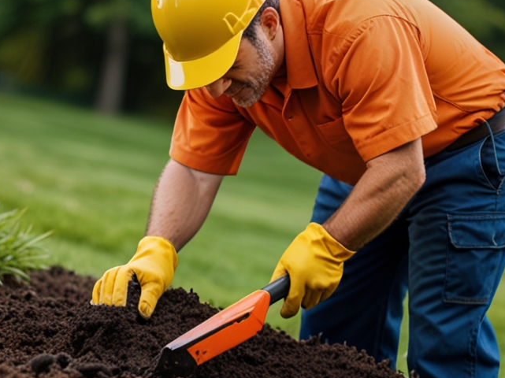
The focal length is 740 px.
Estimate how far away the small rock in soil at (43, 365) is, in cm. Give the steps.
Edges: (29, 366), (56, 359)
True span ≈ 9.5 cm
Apparent span = √((56 − 29)² + (366 − 359)²) = 28 px
Distance = focal length × true span / apparent span = 740 × 9.5 / 28 = 251.1 cm
